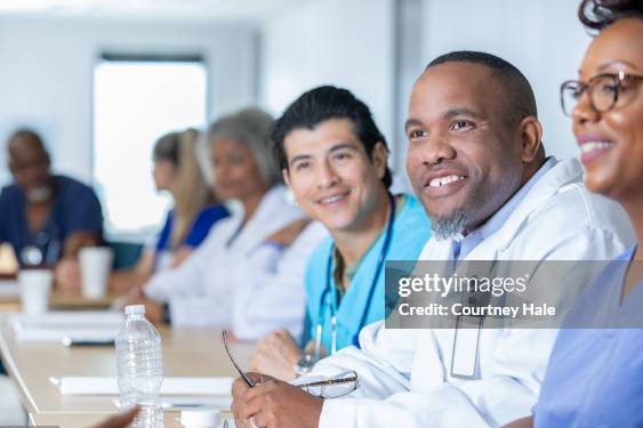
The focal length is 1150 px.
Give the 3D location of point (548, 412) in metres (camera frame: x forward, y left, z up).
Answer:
(1.49, -0.29, -0.26)

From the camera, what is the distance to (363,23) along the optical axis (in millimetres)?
9183

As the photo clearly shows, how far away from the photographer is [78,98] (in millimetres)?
11996

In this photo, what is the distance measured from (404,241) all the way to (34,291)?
1.92 meters

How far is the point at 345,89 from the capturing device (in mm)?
2682

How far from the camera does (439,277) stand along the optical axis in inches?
81.4

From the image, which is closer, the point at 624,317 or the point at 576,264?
the point at 624,317

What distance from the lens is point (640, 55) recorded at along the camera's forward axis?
142cm

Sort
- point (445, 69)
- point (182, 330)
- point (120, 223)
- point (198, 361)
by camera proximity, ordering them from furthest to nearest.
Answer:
1. point (120, 223)
2. point (182, 330)
3. point (198, 361)
4. point (445, 69)

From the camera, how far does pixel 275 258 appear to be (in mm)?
3574

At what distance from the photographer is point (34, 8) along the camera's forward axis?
11.3m

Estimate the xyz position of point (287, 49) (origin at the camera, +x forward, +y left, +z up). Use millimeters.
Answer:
(11489, 341, 1636)

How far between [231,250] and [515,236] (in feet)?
7.73

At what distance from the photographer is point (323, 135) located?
2635 mm

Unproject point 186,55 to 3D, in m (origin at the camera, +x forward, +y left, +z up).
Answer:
(12.30, 1.44, 1.69)

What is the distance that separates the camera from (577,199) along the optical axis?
5.85 feet

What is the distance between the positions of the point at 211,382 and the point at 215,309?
1.35 m

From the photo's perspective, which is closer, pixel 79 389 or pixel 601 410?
pixel 601 410

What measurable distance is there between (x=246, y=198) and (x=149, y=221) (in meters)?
8.33

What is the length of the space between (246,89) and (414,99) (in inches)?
419

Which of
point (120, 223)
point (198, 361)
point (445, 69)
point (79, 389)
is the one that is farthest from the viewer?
point (120, 223)

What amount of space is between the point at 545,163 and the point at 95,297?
9.71 ft

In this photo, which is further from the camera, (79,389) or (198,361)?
(198,361)
